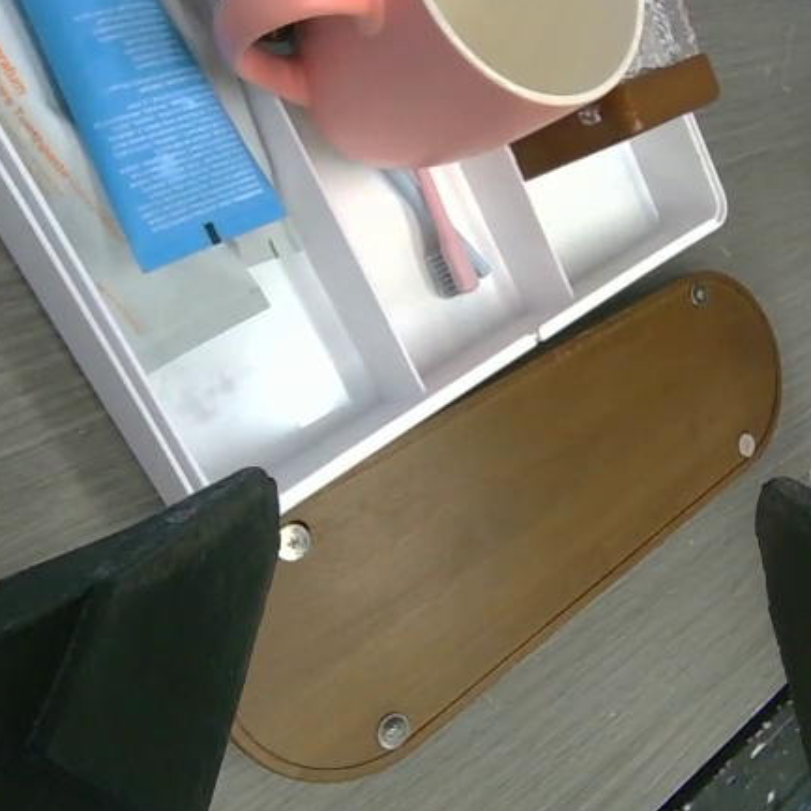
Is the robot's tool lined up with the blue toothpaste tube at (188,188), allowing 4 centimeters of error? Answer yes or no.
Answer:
No
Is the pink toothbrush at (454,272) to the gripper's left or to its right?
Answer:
Left
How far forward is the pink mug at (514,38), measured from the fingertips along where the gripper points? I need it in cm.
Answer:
Roughly 14.8 centimeters
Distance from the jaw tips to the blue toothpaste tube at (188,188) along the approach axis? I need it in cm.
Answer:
Roughly 10.7 centimeters
